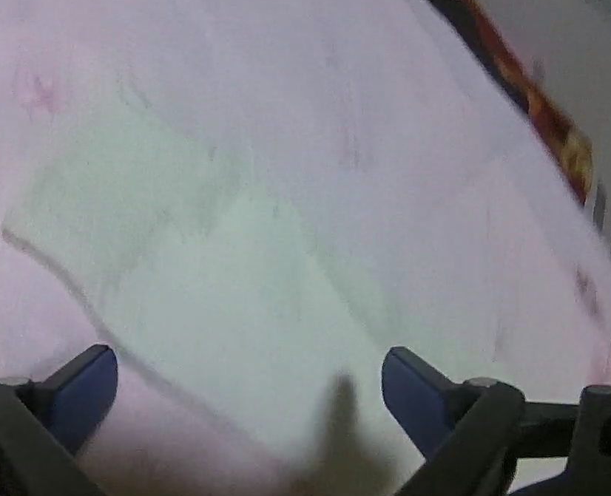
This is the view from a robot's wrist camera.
Figure out whether the point at (582, 153) or the point at (581, 287) is nearer the camera. Use a full sentence.

Checking the point at (581, 287) against the point at (582, 153), the one with less depth is the point at (581, 287).

Which is at less depth: the point at (477, 234) or the point at (597, 128)? Use a full sentence.

For the point at (477, 234) versus the point at (597, 128), closer to the camera is the point at (477, 234).

What's the depth of the point at (609, 418) in this frame? Use a full sentence.

The depth of the point at (609, 418) is 86 mm.

Which lies at the greater depth: the point at (312, 437) or the point at (492, 123)? Use a full sentence.

Of the point at (312, 437) and the point at (492, 123), the one farther from the camera is the point at (492, 123).

